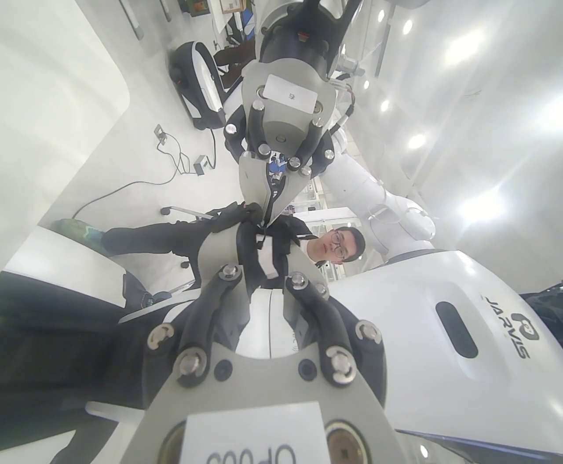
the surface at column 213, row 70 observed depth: 1.934 meters.
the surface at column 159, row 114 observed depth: 1.595 meters.
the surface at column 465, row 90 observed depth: 3.233 meters.
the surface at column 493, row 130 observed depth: 3.014 meters.
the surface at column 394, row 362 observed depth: 0.277 meters.
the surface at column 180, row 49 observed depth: 1.738 meters.
